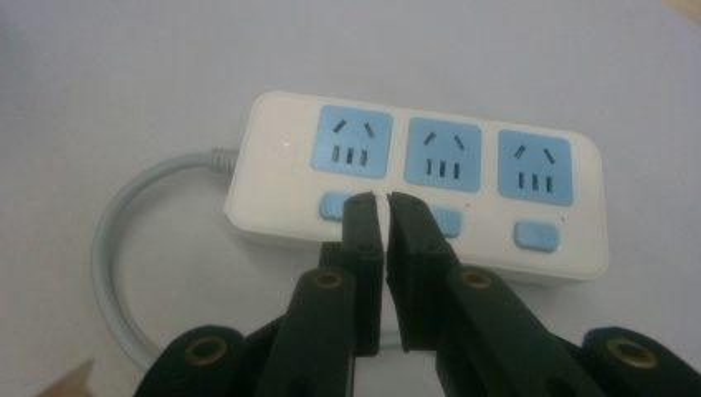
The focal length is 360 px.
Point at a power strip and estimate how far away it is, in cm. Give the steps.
Location: (414, 186)
Edge pixels: (238, 156), (606, 211)
Span in pixels = √((606 − 238)² + (211 − 156)²) = 372 px
True span ≈ 16.7 cm
Distance from the camera = focal length × true span / span in pixels = 360 × 16.7 / 372 = 16.2 cm
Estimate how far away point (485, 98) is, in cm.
21.1
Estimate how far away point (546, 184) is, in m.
0.161
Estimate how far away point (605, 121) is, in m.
0.207
